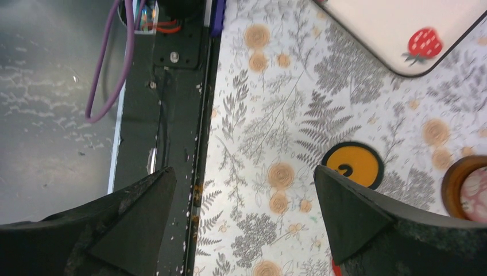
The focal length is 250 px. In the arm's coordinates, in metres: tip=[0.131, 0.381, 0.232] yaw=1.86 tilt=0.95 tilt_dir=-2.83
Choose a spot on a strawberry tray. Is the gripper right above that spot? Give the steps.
Strawberry tray: at (410, 31)
Where the gripper would land: (251, 164)
Offset right in the picture ≈ 0.241 m
Offset up in the picture ≈ 0.200 m
Picture right, in the arm's axes = (cos(yaw), sin(yaw)) = (cos(1.86), sin(1.86)) = (-0.285, 0.958)
Picture up, in the arm's axes = (-sin(yaw), cos(yaw)) = (-0.958, -0.285)
Move = offset right × picture right + offset up × picture up = 0.241 × (-0.285, 0.958) + 0.200 × (-0.958, -0.285) = (-0.260, 0.174) m
New position = tip + move = (0.131, 0.381) + (-0.260, 0.174) = (-0.129, 0.555) m
Distance to move = √((-0.260)² + 0.174²) = 0.313 m
Lined up (within 0.02 m)? 0.313 ≥ 0.02, so no
